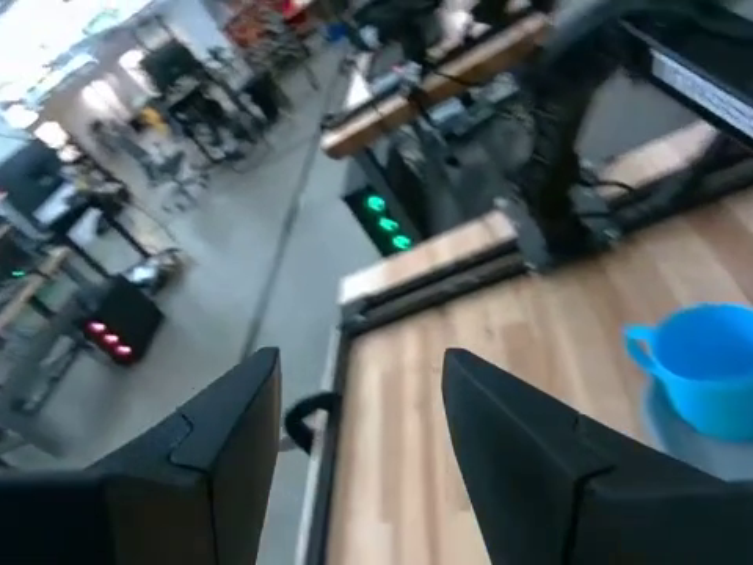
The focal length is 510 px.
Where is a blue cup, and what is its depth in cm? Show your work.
Pixel: (712, 355)
Edge pixels: (701, 305), (710, 435)
Span in pixels = √((710 − 701)² + (435 − 305)²) = 130 px
Real span ≈ 11.2 cm
Distance = focal length × real span / span in pixels = 510 × 11.2 / 130 = 43.9 cm
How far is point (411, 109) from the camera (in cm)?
165.8
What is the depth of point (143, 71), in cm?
551.7
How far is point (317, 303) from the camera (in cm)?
278.9
